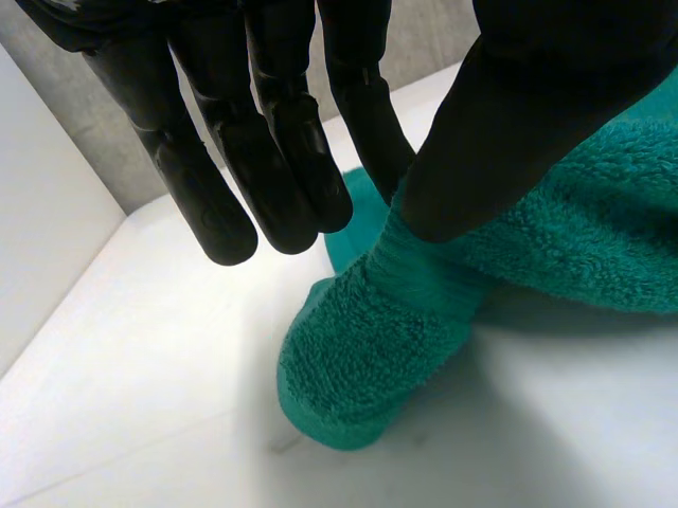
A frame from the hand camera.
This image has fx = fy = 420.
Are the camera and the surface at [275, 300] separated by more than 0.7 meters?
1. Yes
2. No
2. No
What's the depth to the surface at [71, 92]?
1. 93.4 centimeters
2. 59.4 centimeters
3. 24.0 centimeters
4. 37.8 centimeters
2. 59.4 centimeters
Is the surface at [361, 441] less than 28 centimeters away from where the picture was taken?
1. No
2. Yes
2. Yes
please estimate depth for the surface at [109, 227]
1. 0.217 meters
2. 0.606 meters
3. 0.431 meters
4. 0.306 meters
2. 0.606 meters
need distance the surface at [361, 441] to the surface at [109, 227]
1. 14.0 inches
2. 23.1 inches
2. 23.1 inches
